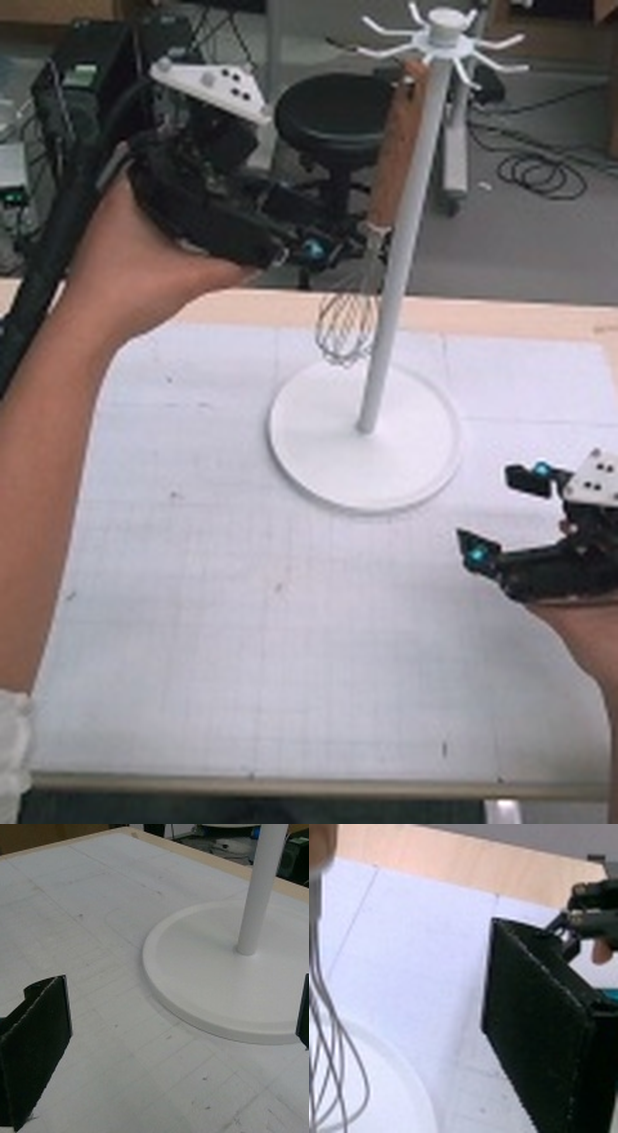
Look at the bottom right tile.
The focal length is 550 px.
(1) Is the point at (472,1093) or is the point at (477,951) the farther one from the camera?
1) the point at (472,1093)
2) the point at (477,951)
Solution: 2) the point at (477,951)
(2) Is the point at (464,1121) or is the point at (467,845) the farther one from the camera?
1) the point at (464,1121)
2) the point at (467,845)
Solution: 2) the point at (467,845)
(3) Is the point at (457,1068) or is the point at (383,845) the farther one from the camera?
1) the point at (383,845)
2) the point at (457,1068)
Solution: 1) the point at (383,845)
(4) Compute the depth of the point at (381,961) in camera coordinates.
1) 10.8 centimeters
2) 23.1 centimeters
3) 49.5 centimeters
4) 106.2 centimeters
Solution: 3) 49.5 centimeters
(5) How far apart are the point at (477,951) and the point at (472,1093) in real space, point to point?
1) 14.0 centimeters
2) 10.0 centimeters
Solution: 1) 14.0 centimeters
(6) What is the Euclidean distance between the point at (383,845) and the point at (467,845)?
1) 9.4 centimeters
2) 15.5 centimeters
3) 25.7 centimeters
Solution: 1) 9.4 centimeters
